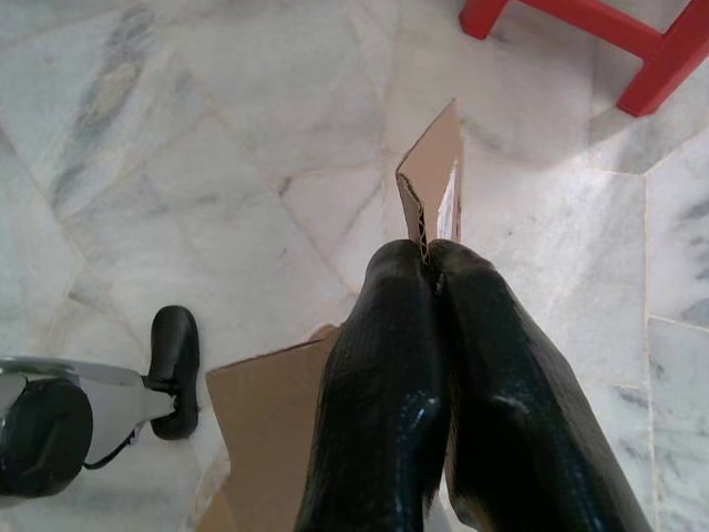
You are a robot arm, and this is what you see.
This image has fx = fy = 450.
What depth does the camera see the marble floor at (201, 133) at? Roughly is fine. 743 millimeters
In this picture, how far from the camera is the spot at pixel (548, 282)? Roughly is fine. 697 millimeters
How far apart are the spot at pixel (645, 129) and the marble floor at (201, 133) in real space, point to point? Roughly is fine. 726 millimeters
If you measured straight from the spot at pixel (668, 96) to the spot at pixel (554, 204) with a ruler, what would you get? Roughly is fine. 235 millimeters
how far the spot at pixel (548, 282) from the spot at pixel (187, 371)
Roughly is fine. 563 millimeters
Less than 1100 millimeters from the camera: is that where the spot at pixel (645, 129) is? yes
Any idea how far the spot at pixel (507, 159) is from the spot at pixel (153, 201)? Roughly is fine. 577 millimeters
